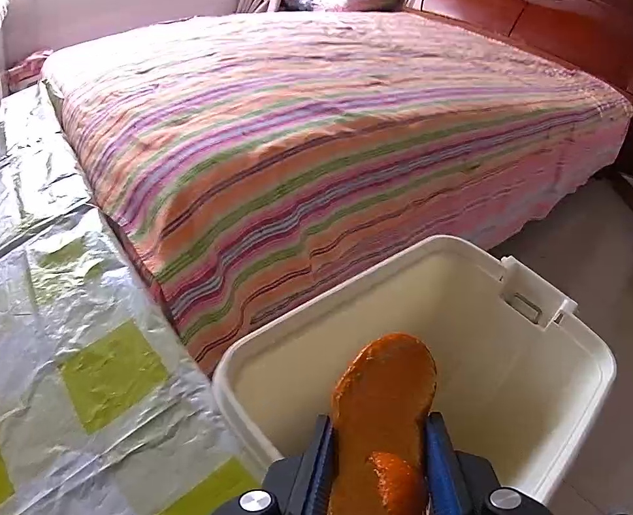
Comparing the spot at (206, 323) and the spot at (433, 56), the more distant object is the spot at (433, 56).
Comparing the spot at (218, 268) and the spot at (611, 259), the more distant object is the spot at (611, 259).
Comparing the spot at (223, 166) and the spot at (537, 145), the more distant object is the spot at (537, 145).
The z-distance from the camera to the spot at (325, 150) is 42.2 centimetres.
